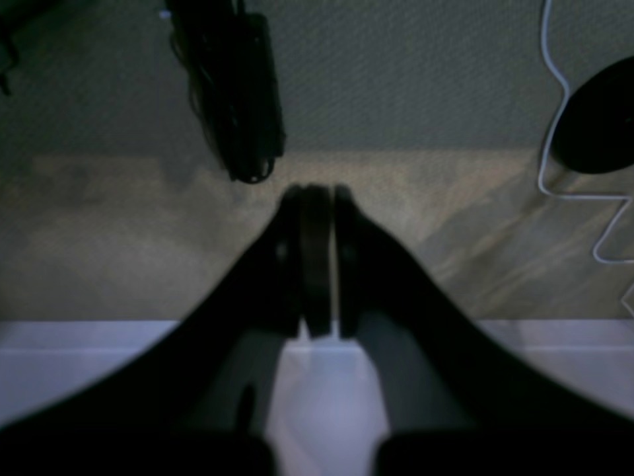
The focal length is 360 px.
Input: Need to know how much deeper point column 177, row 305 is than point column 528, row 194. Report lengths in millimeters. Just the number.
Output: 290
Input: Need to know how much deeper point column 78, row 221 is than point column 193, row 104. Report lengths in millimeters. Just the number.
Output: 202
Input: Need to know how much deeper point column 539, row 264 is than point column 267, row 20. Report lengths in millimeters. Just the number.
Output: 408
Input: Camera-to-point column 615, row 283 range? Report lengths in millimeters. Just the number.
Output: 1002
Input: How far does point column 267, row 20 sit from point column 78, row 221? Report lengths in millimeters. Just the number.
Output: 624
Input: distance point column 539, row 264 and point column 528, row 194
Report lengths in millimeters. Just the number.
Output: 273
